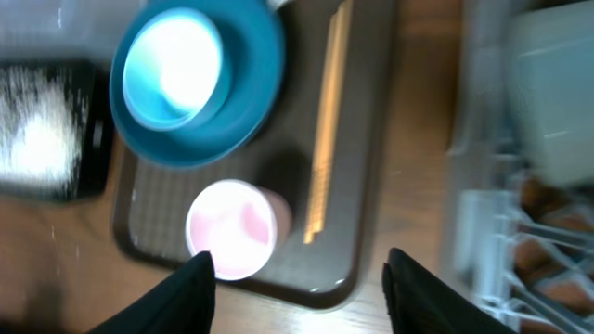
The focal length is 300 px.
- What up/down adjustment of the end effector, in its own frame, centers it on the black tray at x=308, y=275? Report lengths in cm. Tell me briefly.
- It's 15.5cm down in the gripper's frame.
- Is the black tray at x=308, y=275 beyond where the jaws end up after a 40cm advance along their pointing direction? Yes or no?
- No.
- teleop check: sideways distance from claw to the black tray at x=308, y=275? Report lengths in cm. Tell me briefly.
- About 1.3cm right, I think.
